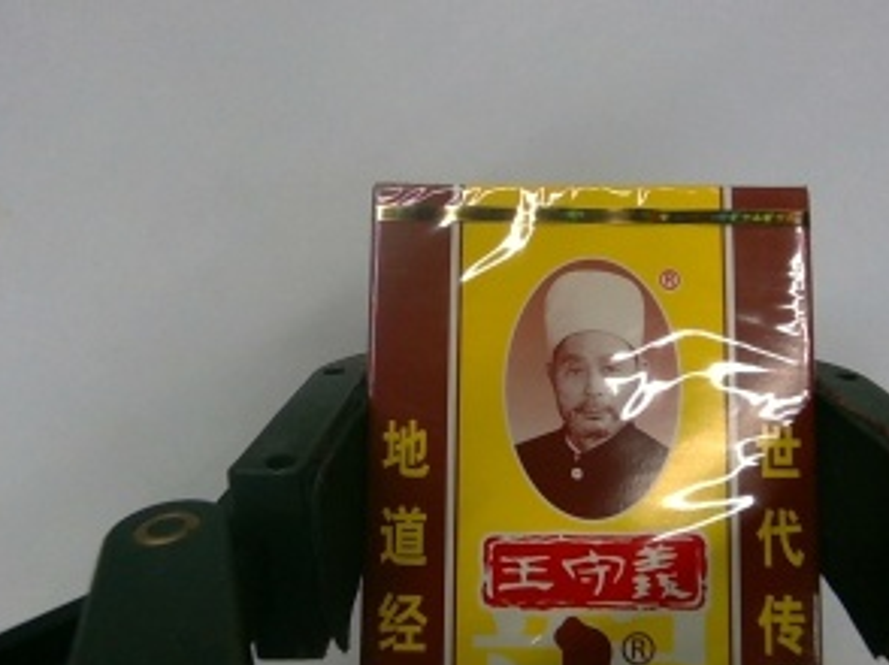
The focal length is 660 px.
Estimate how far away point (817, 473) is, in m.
0.079
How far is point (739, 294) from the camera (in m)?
0.077
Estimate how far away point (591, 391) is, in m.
0.076
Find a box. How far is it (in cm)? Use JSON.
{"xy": [591, 584], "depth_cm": 7.3}
